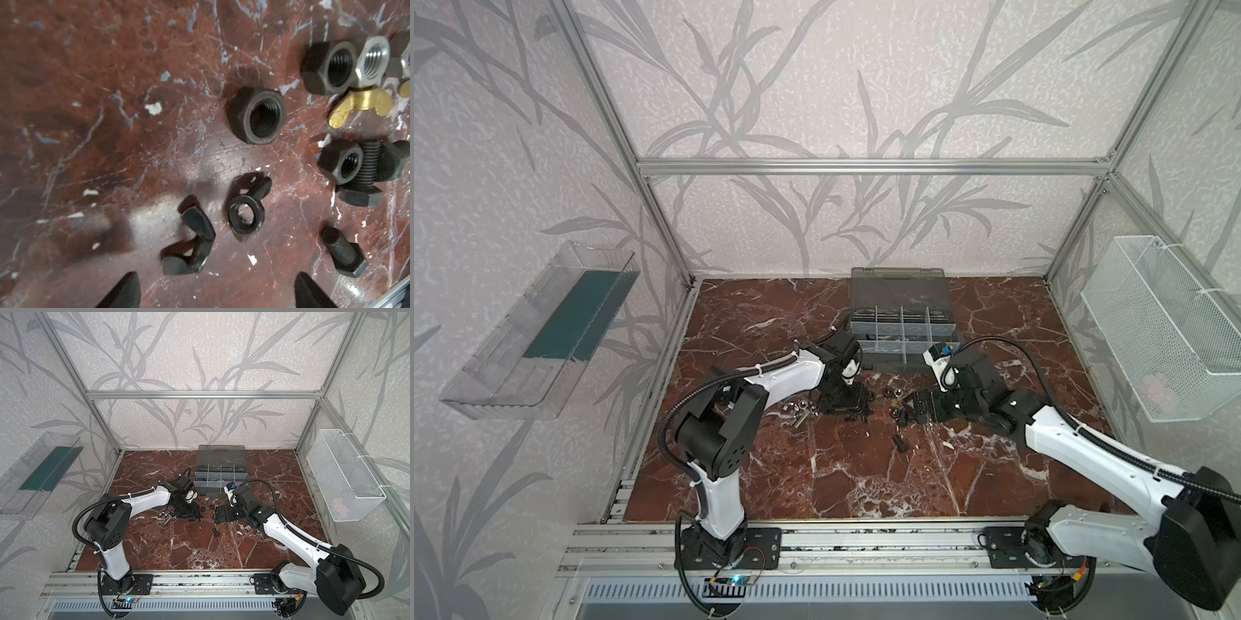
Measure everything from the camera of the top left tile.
### How far is the black hex nut at column 237, row 113 from the fingertips, broken down into sideways, up-down and forward-back?
0.9 cm to the right, 6.3 cm up, 3.1 cm forward.

